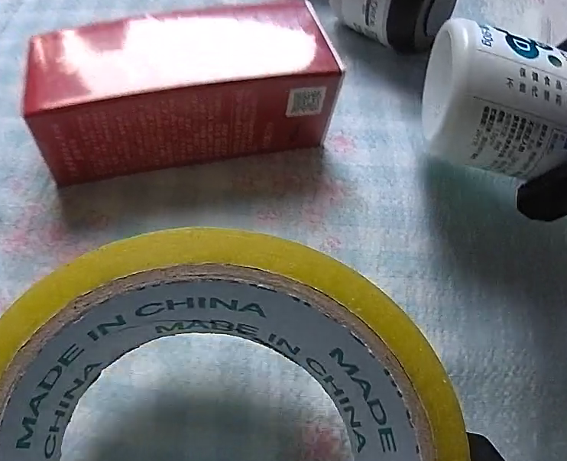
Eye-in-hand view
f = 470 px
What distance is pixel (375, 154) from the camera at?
178 mm
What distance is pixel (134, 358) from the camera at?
131 mm
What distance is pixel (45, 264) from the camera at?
141 mm
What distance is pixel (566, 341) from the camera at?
152 mm
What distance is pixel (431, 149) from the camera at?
156 mm
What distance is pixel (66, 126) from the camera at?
134 mm
